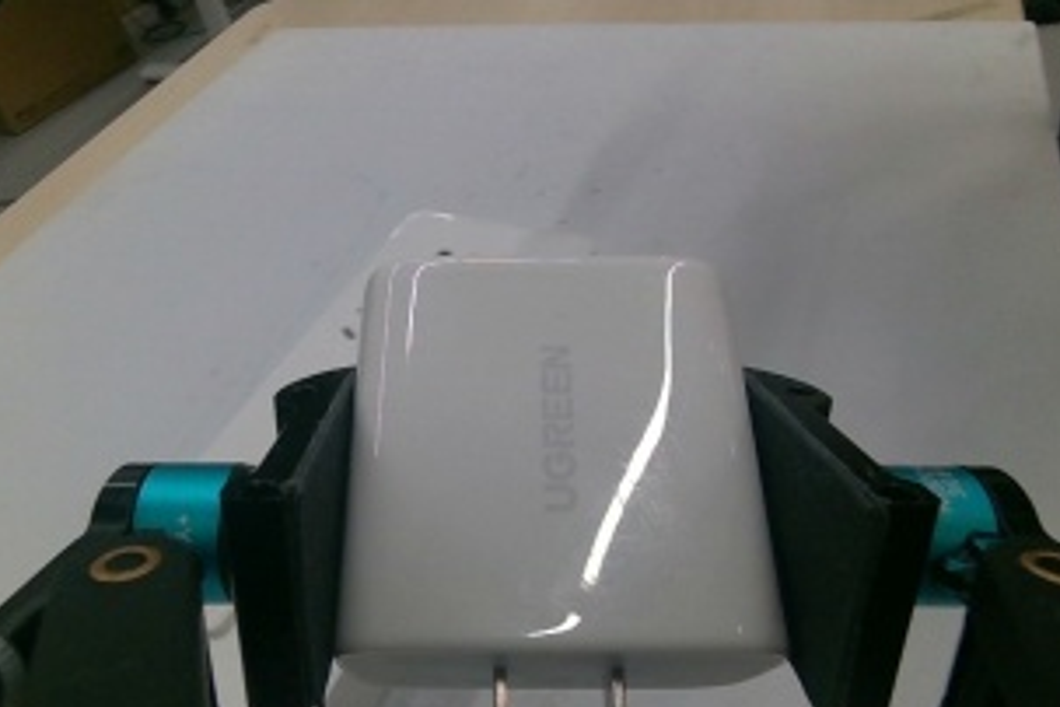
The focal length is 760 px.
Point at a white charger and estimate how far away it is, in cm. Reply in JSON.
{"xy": [561, 565], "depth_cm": 9.0}
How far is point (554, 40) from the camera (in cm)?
49.6
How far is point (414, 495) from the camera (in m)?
0.094
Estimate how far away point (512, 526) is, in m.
0.092
